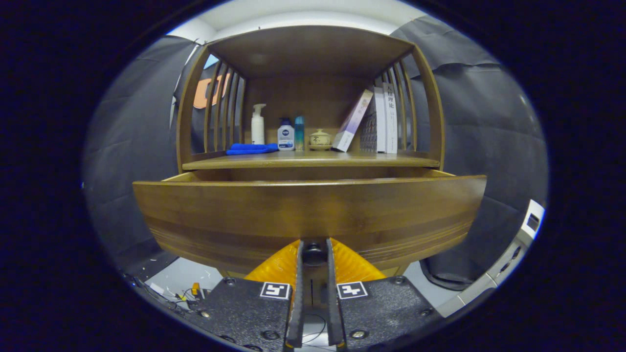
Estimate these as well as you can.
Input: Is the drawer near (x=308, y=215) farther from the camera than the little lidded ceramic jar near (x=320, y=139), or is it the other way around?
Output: the little lidded ceramic jar
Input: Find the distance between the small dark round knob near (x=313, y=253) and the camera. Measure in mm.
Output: ~124 millimetres
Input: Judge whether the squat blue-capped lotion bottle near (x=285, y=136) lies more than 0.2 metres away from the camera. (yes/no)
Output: yes
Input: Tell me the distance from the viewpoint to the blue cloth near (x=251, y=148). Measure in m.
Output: ~0.44 metres
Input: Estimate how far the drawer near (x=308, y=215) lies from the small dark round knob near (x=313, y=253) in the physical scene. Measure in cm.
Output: ~4 centimetres
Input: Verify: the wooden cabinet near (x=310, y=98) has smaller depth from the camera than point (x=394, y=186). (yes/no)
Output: no
